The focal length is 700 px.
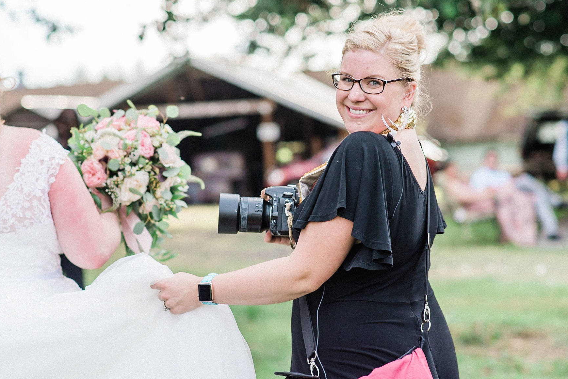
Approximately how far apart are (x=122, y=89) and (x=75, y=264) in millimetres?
20360

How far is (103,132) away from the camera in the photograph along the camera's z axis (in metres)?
2.76

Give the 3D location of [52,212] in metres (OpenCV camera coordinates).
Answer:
(-0.79, 0.08, 2.42)

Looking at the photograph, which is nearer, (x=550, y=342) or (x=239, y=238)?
(x=550, y=342)

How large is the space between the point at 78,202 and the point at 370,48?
112 cm

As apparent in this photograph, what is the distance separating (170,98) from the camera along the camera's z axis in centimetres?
2402

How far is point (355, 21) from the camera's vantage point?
2509 mm

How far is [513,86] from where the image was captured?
1109 inches

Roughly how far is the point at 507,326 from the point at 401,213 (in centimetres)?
548

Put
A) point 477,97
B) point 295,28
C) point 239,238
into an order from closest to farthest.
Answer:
point 295,28 → point 239,238 → point 477,97

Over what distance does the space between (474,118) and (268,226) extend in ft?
111

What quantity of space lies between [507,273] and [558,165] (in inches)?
275

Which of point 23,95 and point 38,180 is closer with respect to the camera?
point 38,180

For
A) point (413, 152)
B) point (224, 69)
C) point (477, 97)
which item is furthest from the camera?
point (477, 97)

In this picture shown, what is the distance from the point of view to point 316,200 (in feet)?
6.32

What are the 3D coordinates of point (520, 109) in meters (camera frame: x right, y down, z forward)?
(10.96, -3.72, 32.34)

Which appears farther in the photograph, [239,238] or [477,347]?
[239,238]

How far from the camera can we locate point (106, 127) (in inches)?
109

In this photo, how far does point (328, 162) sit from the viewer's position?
1971 millimetres

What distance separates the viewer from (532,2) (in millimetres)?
11900

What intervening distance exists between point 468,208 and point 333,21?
14.8 ft

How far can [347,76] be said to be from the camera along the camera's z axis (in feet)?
6.89

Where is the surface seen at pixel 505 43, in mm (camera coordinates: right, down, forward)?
(4148, -2732, 13067)
